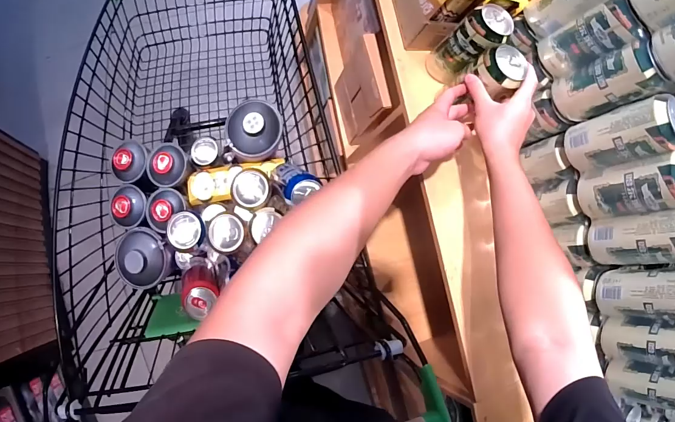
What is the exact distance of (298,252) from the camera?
0.275 metres

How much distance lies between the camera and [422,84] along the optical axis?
0.572m

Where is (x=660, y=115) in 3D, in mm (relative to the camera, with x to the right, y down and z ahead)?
(325, -113, 270)

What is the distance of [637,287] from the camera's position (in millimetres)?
331

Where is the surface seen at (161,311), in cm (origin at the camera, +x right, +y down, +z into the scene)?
(-33.1, 17.0, 61.0)

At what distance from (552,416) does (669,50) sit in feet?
1.264

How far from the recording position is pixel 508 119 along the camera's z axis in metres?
0.410

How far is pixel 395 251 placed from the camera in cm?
92.3

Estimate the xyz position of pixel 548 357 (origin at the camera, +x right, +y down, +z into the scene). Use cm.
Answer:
(18.5, 13.2, 27.5)

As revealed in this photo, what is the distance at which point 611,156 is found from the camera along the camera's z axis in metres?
0.353

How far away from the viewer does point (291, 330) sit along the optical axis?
0.859 feet

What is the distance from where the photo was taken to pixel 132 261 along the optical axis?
57.7cm

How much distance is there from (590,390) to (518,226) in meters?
0.189

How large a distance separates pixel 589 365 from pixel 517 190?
0.205 m

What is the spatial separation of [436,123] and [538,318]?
236 mm

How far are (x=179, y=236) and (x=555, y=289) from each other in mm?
505

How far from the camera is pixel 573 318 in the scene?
28.0 centimetres
